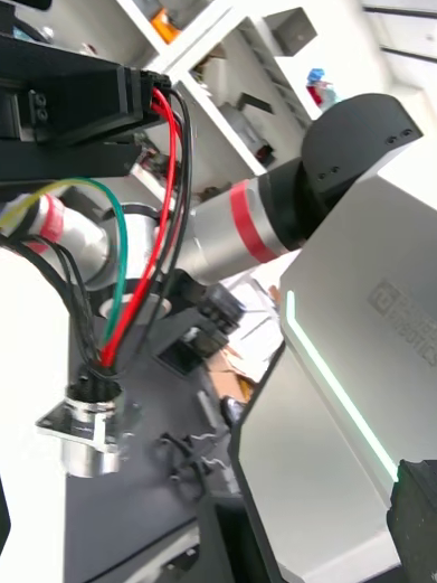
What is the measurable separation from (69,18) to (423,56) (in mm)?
2358

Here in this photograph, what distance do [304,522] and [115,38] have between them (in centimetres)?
283.5

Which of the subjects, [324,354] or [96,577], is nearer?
[324,354]

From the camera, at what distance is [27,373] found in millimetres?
744

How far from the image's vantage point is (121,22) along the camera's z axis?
2462 millimetres

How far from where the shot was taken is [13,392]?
0.687 meters

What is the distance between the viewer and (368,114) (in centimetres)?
37.9

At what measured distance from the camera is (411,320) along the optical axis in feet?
0.737

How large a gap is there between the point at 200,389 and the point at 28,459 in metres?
2.597

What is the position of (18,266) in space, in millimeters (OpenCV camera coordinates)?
(-435, -53, 942)

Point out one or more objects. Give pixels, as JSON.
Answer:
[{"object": "socket", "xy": [89, 434]}]

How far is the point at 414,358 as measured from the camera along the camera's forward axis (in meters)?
0.216

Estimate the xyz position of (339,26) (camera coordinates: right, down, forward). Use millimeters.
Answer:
(849, -1865, 3022)

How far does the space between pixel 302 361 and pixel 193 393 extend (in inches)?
115.98

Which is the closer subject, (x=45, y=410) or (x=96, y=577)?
(x=45, y=410)

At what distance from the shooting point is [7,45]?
0.188 metres

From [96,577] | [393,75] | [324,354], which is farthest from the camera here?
[393,75]

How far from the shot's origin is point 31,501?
58.6 centimetres
